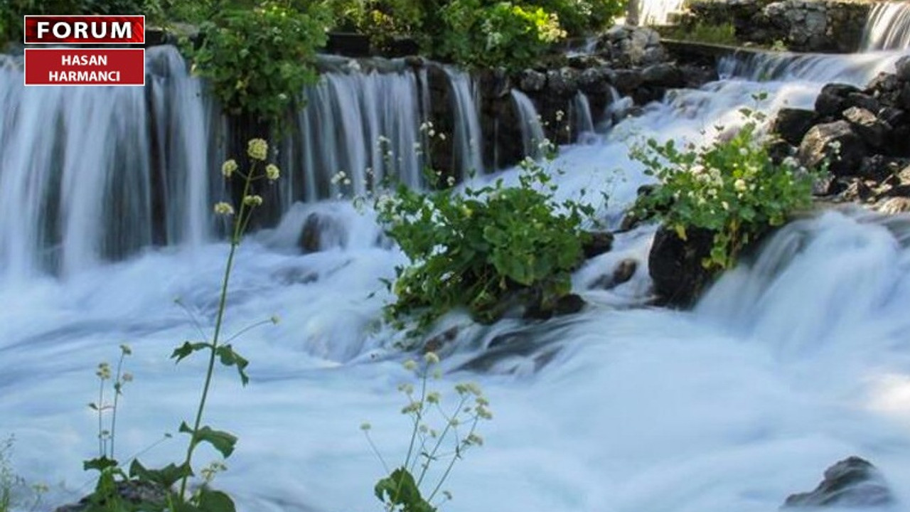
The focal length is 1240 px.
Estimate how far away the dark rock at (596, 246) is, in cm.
757.0
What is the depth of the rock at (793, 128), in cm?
943.8
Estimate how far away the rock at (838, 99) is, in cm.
953.9
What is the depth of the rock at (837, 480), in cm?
435.2
